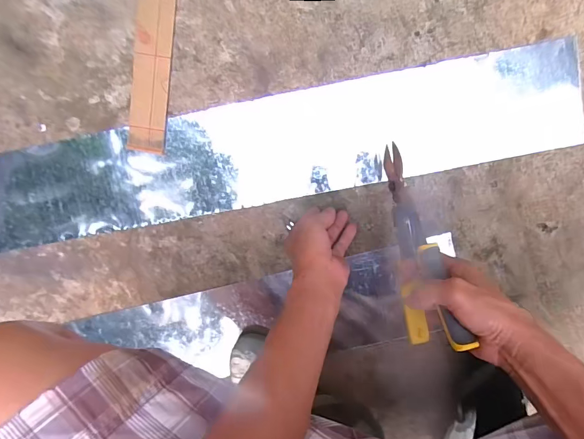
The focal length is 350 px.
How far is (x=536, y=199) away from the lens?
485 mm

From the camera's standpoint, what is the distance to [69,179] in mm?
543

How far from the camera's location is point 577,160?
0.470 metres

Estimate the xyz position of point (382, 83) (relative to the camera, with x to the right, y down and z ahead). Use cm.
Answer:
(12.5, -18.6, 47.9)

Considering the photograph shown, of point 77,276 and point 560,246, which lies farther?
point 77,276

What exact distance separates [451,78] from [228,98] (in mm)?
305

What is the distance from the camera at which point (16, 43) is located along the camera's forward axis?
0.508 meters

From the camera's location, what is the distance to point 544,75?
0.457m

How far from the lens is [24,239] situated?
0.567 m

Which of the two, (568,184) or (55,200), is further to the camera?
(55,200)

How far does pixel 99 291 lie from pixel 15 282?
13.8 centimetres

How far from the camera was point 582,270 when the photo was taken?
49.2 centimetres

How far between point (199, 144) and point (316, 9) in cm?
24.2

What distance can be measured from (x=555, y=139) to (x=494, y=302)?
31.1 centimetres

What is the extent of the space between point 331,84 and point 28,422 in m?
0.463

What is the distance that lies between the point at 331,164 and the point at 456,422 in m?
0.434

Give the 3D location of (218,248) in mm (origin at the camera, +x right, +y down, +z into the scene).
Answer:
(-109, 43, 538)

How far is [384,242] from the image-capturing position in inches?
20.29

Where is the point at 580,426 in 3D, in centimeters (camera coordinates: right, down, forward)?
(21.2, 15.2, 24.9)

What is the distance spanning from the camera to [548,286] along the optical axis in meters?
0.502
